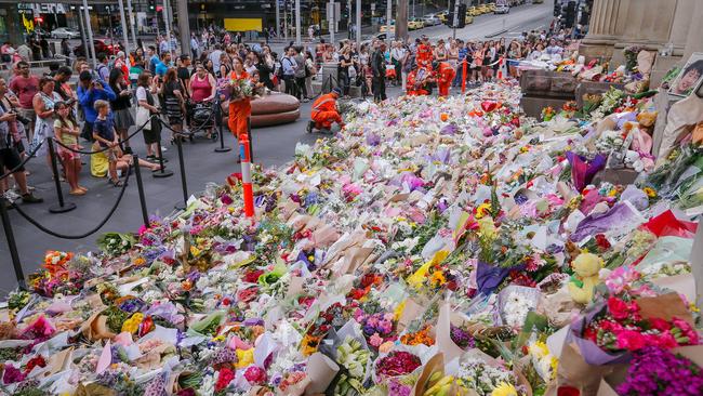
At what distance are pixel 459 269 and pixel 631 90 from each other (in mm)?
4199

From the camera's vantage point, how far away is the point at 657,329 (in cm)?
174

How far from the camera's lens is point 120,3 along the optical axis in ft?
59.7

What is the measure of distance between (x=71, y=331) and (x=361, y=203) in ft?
10.3

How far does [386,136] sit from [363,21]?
169 ft

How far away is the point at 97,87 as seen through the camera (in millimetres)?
8242

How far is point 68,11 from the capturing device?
51.1 m

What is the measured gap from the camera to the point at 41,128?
7254mm

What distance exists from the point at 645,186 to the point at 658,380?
2707mm

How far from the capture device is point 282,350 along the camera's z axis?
3.21 m

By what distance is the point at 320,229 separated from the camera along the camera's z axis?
16.2ft

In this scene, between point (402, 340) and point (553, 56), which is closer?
point (402, 340)

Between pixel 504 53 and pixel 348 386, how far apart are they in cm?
2094

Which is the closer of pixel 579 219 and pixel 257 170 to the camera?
pixel 579 219

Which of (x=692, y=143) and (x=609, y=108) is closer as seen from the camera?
(x=692, y=143)

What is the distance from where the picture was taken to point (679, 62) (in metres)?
5.36

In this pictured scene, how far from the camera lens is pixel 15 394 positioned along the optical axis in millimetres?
3059

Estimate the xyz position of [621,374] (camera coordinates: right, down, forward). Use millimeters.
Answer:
(900, 589, 1716)

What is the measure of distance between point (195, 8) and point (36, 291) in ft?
173

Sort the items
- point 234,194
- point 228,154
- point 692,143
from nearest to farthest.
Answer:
point 692,143 → point 234,194 → point 228,154

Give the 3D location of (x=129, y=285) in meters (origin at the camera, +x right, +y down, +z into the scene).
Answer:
(-1.92, 0.75, 4.46)

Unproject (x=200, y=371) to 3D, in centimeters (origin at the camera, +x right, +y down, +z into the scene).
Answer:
(-94, 109, 322)

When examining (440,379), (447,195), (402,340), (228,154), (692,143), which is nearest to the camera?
(440,379)
